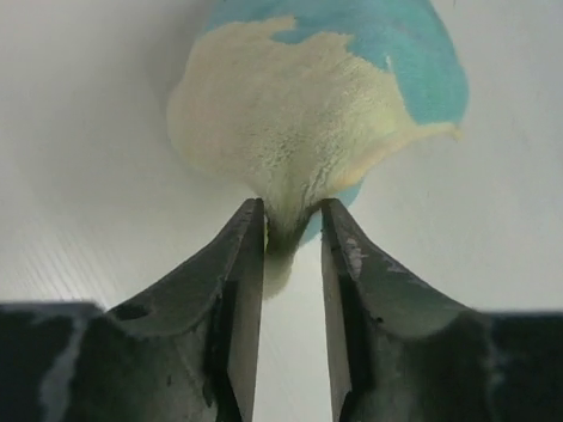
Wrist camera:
Q: Would you say the towel near (323, 79) is less than 2cm from the gripper's fingertips? Answer yes or no.
A: No
